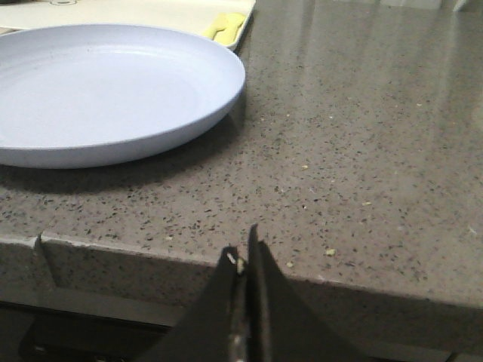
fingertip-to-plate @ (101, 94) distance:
236 mm.
